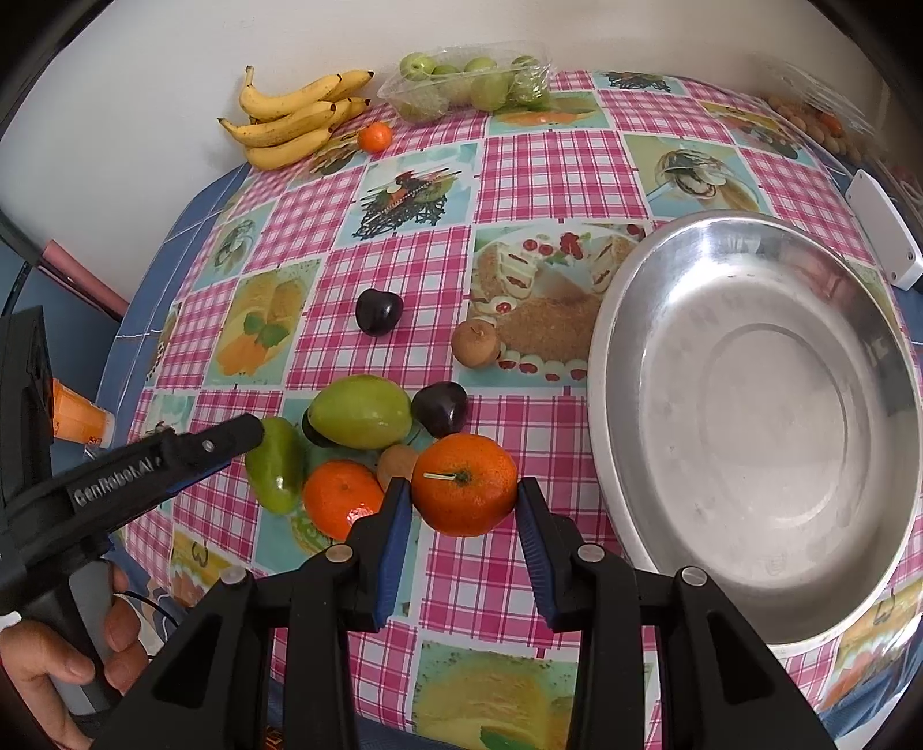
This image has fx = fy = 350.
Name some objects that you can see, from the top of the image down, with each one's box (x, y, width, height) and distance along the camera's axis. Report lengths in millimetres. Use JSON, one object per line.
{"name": "green fruit", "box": [392, 85, 57, 39], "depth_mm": 273}
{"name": "green fruit", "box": [525, 91, 31, 20], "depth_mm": 268}
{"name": "yellow banana bunch", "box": [219, 101, 116, 46], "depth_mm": 314}
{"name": "yellow banana bunch", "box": [245, 127, 87, 43], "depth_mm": 363}
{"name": "green fruit", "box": [307, 374, 105, 76], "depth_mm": 156}
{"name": "green fruit", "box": [245, 417, 61, 98], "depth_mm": 174}

